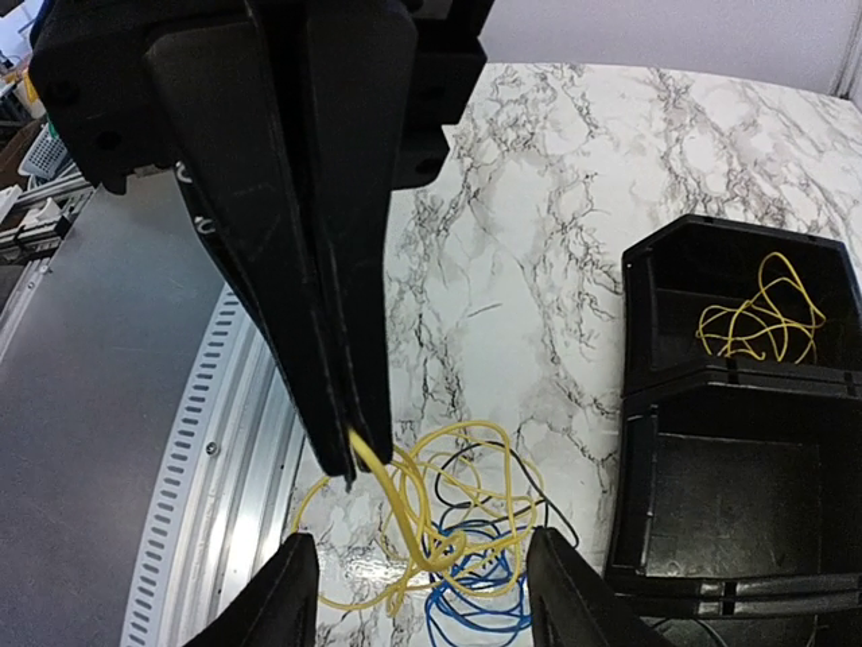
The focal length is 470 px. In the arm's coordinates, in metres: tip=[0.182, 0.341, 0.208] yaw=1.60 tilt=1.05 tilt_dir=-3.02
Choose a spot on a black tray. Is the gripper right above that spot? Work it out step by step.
Black tray: pixel (698, 263)
Spot straight below the gripper: (470, 579)
Error right in the image ≈ 0.188 m
Error up in the image ≈ 0.193 m
Image right, in the arm's axes = (cos(yaw), sin(yaw)) = (cos(1.60), sin(1.60)) = (-0.029, 1.000)
Image up, in the arm's axes = (-sin(yaw), cos(yaw)) = (-1.000, -0.029)
Move = error right × image right + error up × image up = 0.188 × (-0.029, 1.000) + 0.193 × (-1.000, -0.029) = (-0.198, 0.182) m
Target = tip + move = (0.182, 0.341) + (-0.198, 0.182) = (-0.016, 0.523) m
Length of the move = √((-0.198)² + 0.182²) = 0.269 m
Lined up (within 0.02 m)? 0.269 ≥ 0.02, so no
